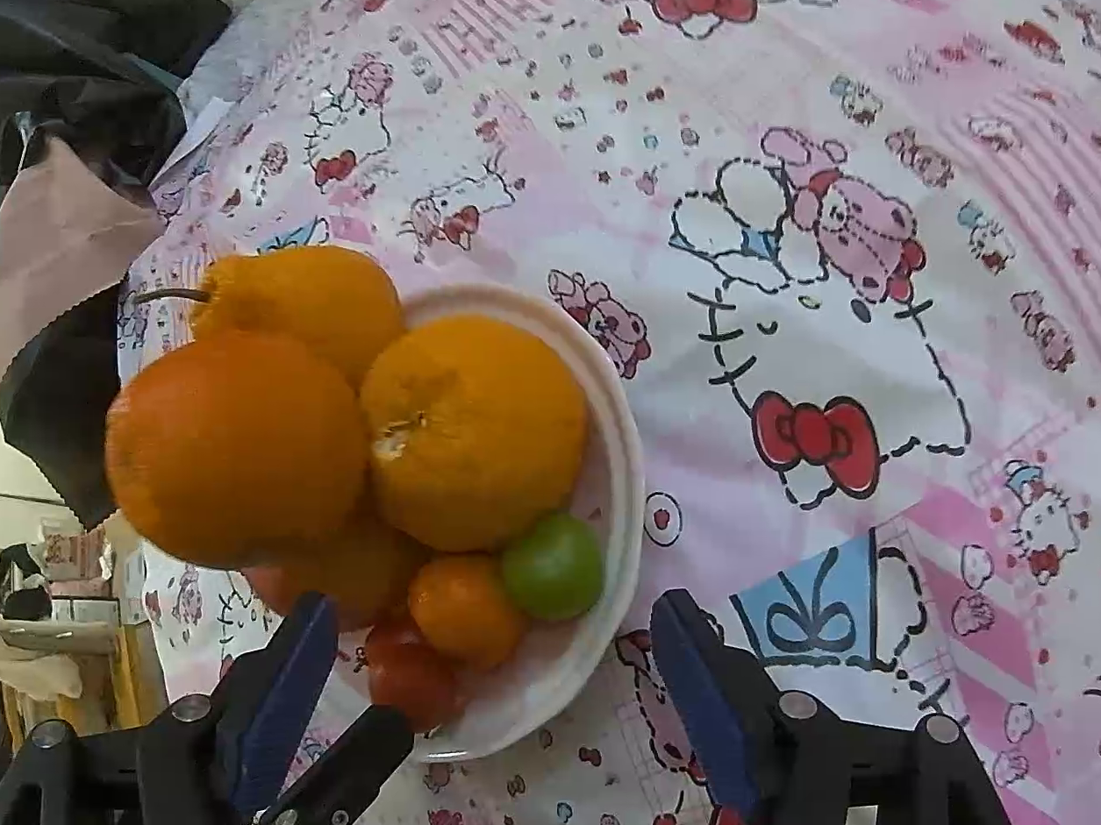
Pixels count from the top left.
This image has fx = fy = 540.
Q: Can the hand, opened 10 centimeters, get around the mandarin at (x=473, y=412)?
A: yes
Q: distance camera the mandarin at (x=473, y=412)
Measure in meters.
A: about 0.157 meters
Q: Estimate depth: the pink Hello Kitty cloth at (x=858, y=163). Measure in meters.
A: about 0.140 meters
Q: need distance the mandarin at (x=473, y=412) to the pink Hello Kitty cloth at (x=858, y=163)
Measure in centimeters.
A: about 16.6 centimeters
